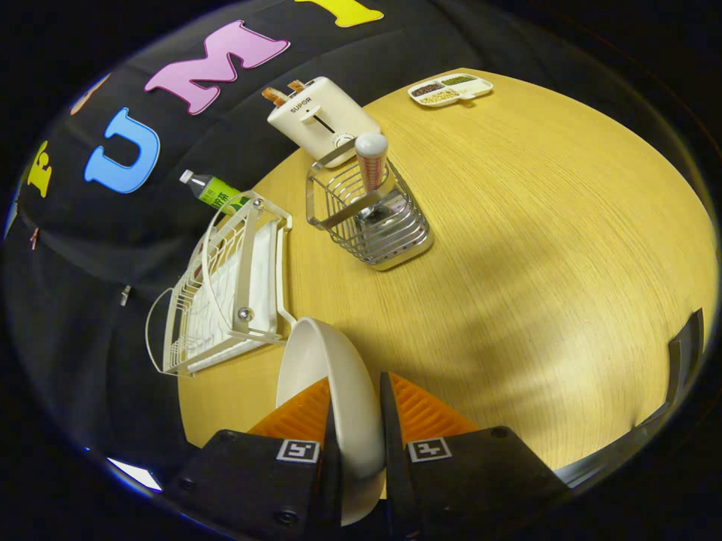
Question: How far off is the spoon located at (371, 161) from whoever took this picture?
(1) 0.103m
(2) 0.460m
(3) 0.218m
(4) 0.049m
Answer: 1

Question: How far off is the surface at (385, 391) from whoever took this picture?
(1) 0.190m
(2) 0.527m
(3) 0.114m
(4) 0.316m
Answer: 3

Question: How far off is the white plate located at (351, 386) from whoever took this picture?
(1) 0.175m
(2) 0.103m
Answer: 2

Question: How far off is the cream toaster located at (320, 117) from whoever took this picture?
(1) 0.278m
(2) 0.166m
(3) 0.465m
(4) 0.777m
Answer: 1

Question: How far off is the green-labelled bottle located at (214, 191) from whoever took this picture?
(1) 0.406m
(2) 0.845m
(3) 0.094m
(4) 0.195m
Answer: 1

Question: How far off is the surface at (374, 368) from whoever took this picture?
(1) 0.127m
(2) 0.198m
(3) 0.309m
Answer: 2

